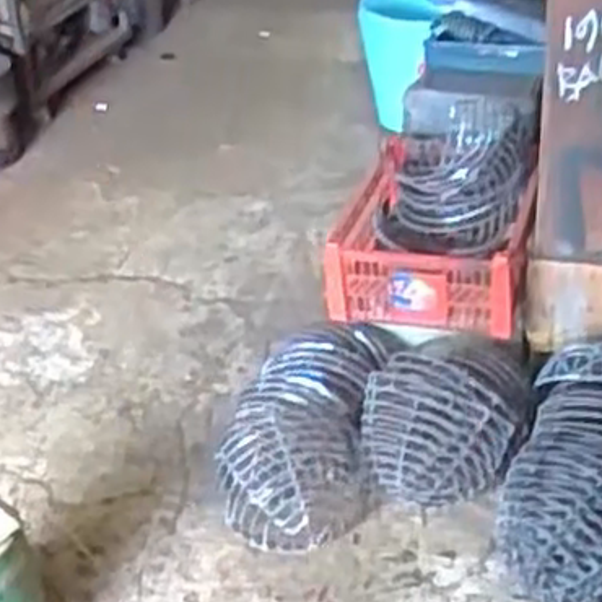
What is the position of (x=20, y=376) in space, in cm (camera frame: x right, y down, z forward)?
(-50.5, 13.5, 213.3)

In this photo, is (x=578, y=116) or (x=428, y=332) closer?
(x=578, y=116)

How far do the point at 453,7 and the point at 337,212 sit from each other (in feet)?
1.727

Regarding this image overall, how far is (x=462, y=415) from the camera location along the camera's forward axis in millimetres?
1735

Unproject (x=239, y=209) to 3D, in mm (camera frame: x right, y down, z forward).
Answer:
(-137, -207, 2606)

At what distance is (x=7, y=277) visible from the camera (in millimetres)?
2354

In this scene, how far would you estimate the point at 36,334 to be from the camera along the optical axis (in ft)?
7.415

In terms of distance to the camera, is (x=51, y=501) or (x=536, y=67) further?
(x=536, y=67)

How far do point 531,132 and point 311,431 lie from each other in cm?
66.8

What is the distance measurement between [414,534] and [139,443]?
50.2 cm

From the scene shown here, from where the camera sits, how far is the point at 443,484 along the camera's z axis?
175.4 centimetres

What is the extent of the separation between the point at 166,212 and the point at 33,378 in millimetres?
611

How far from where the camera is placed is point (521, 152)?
198.0 centimetres

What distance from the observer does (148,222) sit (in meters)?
2.628

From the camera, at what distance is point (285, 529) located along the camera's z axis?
1.749 metres

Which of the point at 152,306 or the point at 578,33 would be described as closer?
the point at 578,33

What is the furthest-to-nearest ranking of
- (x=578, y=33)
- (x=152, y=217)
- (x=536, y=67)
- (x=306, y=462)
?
1. (x=152, y=217)
2. (x=536, y=67)
3. (x=306, y=462)
4. (x=578, y=33)

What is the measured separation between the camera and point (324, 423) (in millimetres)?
1841

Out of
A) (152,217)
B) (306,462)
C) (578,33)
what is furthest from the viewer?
(152,217)

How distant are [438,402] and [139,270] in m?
0.860

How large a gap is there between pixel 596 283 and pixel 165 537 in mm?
789

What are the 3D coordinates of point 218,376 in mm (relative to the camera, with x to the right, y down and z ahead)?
(-145, 133, 2082)

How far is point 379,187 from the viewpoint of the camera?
80.34 inches
